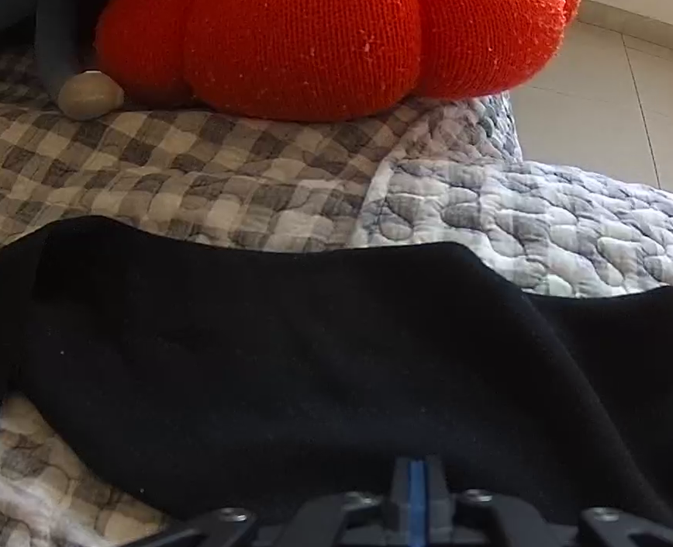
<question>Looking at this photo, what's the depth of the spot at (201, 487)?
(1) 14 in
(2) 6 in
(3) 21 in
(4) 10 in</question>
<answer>2</answer>
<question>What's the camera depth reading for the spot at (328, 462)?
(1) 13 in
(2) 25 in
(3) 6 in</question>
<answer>3</answer>
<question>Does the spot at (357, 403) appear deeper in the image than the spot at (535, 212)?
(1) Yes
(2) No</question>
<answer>2</answer>
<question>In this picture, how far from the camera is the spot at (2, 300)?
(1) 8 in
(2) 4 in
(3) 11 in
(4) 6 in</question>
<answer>1</answer>
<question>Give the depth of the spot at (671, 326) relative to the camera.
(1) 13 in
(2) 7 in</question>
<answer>2</answer>
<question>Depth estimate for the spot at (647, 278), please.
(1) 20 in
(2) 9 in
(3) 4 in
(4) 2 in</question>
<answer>2</answer>
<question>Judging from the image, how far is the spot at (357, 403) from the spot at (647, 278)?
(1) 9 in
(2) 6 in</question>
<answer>2</answer>
